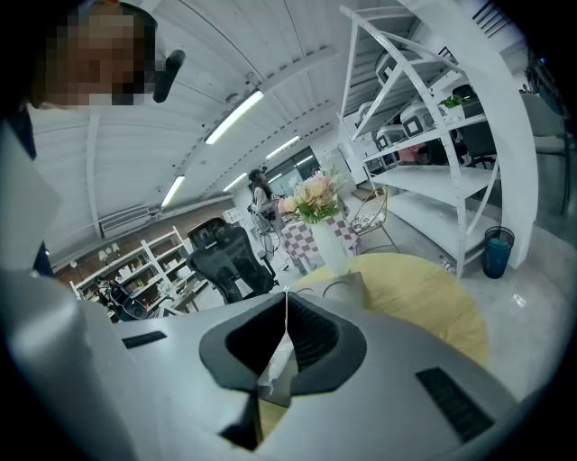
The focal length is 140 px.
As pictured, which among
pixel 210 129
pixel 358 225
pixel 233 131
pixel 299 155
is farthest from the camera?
pixel 299 155

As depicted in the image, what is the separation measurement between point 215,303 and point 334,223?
2.77 meters

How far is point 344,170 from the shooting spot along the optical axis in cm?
463.8

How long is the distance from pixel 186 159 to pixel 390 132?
11.936ft

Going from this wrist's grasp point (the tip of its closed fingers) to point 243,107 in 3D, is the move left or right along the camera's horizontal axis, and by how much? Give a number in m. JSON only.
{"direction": "left", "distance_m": 0.649}

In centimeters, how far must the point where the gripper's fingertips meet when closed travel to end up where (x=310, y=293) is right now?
31.3

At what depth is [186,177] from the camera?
119.68 inches

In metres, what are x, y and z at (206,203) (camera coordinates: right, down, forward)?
(-3.159, -0.898, 4.751)

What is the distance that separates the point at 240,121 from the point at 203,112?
2.964ft

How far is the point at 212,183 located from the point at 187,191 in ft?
3.22

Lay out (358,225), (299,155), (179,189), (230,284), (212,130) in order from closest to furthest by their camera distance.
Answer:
(230,284)
(358,225)
(212,130)
(179,189)
(299,155)

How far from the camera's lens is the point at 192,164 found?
2435mm

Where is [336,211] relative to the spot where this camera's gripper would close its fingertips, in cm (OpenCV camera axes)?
(13.6, -9.7, 25.2)

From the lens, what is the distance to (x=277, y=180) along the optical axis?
493.1cm

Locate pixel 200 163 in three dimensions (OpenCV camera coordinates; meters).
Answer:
(-2.219, -1.605, 2.892)

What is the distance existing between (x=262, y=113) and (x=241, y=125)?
0.53 m

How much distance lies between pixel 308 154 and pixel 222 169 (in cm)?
303.0

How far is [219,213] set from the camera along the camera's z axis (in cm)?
513.4

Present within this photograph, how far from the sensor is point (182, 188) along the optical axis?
11.109 feet

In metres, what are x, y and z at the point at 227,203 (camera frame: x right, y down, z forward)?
(-2.432, -0.925, 5.095)

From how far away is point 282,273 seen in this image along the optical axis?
231.8 centimetres

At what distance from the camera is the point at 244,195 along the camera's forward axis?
14.812 ft

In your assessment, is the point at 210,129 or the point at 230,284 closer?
the point at 230,284

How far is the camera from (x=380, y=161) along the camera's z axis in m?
4.27

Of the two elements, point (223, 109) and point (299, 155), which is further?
point (299, 155)

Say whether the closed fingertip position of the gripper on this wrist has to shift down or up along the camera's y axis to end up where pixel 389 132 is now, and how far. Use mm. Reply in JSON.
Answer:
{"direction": "up", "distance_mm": 1107}

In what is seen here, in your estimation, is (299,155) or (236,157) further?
(299,155)
